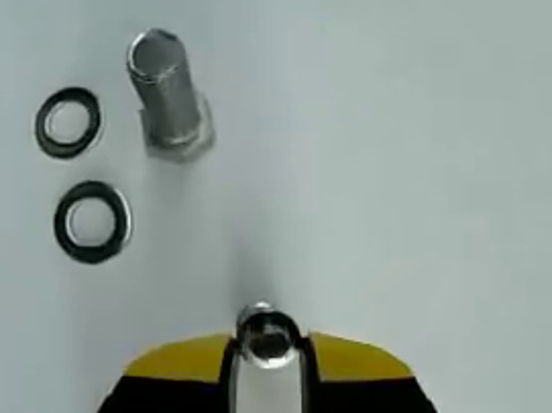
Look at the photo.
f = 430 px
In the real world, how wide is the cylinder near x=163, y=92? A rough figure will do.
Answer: ~2 centimetres.
